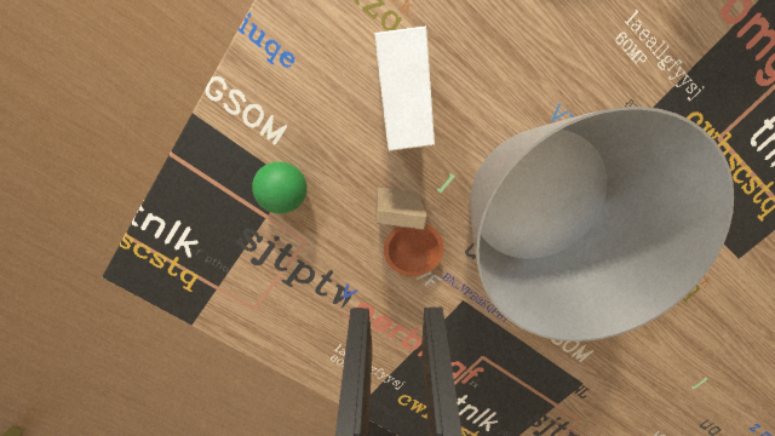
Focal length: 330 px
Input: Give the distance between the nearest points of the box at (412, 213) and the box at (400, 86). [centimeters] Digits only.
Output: 4.4
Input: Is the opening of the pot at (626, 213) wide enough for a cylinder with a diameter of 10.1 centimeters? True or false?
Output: true
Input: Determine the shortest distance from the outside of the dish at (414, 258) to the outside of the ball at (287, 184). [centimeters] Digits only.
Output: 7.8
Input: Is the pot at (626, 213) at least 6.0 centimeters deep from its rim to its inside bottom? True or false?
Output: true
